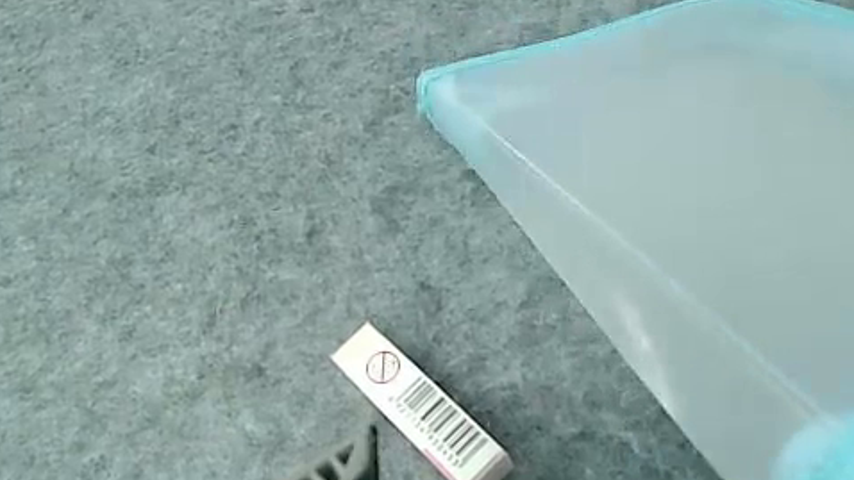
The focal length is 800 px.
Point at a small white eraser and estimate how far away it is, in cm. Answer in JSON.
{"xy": [426, 413], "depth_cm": 23.1}
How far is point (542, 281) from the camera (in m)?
0.263
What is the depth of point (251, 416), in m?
0.257
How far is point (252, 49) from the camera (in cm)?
34.5
